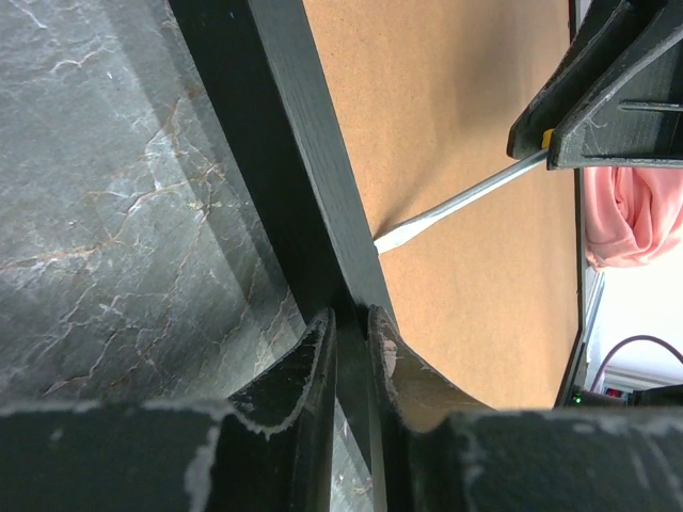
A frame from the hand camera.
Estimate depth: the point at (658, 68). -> Approximately 179mm.
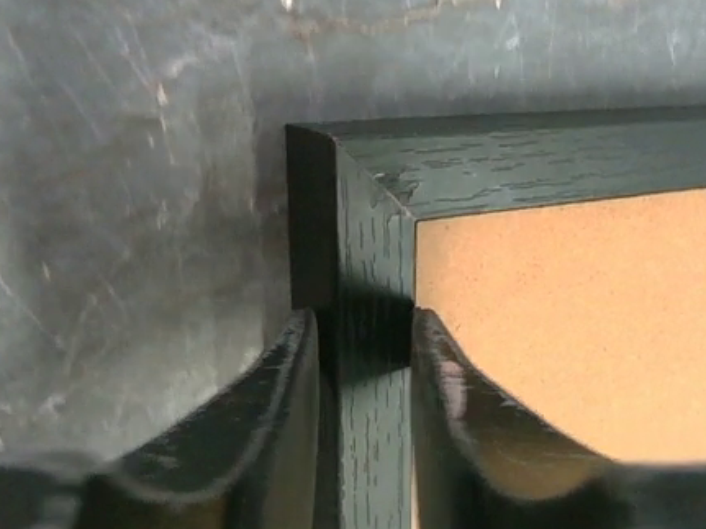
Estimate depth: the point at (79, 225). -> Approximately 138mm.
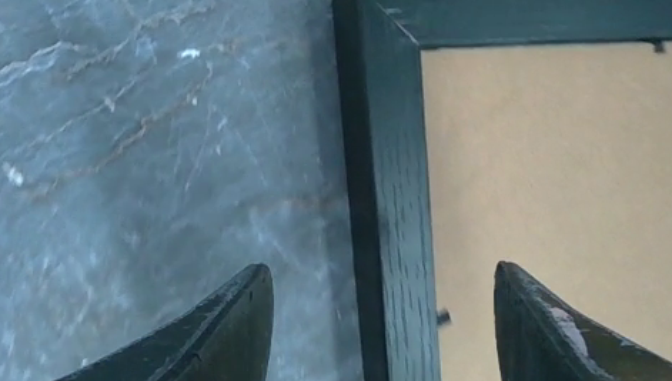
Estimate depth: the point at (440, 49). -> Approximately 188mm.
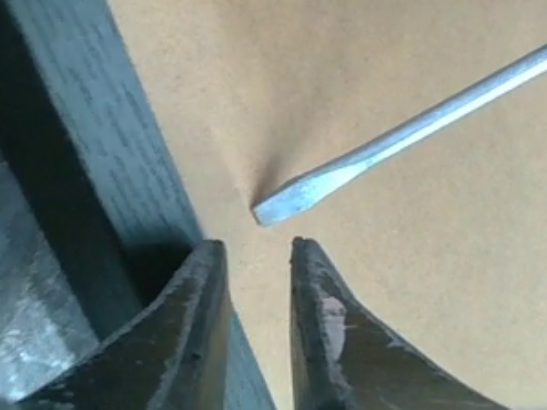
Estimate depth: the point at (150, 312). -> Approximately 106mm.
